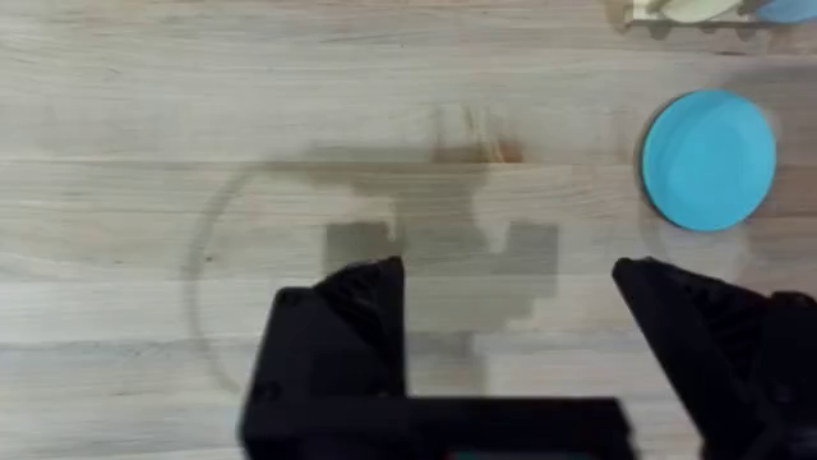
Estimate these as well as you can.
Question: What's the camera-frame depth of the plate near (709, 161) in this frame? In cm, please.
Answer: 38.6cm.

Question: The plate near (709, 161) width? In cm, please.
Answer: 11.7cm.

